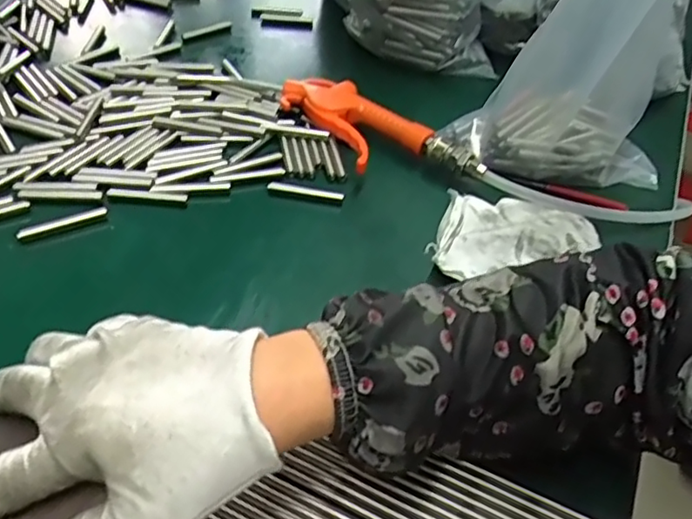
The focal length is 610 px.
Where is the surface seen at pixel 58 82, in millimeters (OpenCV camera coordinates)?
(-258, -159, 545)

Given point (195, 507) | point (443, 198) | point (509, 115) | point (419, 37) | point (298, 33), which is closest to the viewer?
point (195, 507)

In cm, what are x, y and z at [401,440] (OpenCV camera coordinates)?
(2.2, 7.2, 24.2)

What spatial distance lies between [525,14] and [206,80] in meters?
0.315

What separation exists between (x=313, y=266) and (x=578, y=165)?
23.5 cm

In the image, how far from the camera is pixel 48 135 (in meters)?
0.487

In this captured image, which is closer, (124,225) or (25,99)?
(124,225)

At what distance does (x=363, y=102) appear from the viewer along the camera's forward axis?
0.516m

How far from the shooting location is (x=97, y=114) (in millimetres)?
505

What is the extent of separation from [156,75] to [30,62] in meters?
0.122

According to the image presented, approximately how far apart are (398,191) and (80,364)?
0.972 feet

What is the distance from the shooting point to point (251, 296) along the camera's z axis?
1.301 feet

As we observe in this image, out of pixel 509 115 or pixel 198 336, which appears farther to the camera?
pixel 509 115

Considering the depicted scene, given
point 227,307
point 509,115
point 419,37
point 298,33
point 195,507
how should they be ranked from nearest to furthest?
point 195,507
point 227,307
point 509,115
point 419,37
point 298,33

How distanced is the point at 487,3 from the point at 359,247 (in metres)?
0.331

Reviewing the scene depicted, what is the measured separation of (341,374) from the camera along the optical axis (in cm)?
24.0

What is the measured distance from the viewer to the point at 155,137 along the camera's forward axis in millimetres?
497

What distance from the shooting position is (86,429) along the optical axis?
226 mm

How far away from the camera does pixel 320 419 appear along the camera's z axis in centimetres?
23.6

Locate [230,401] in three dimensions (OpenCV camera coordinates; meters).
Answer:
(-0.044, 0.053, 0.229)

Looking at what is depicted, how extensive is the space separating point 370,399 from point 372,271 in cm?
18.9

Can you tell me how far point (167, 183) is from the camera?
456 mm

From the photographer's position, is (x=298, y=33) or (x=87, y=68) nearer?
(x=87, y=68)
